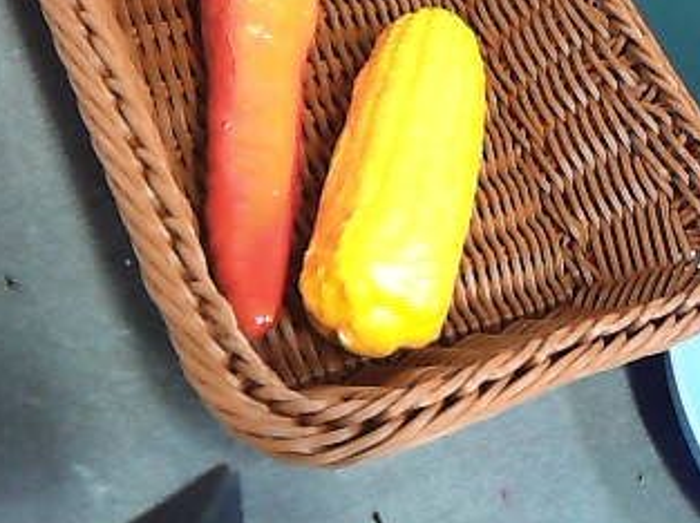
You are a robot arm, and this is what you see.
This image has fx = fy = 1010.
**Which way, right or left in the camera's view, would the carrot move if kicked on the side turned toward the corn?**
left

**If the photo is revealed on screen with an upward wipe, which of the corn or the carrot shows up first?**
the corn

**Moving the basket at <631, 191> away from the photo's centre by pulling: which side is the puller on, right or left?**
right

**If you widened the canvas to add room next to the carrot on the side away from the corn, which edge would you extend, right or left?**
left

**In top-left-origin pixel coordinates, is the y of the corn minus the y of the carrot negative or positive?**
positive

**Would the centre of the photo get closer to the basket at <631, 191> if the basket at <631, 191> were nudged slightly leftward?**
yes

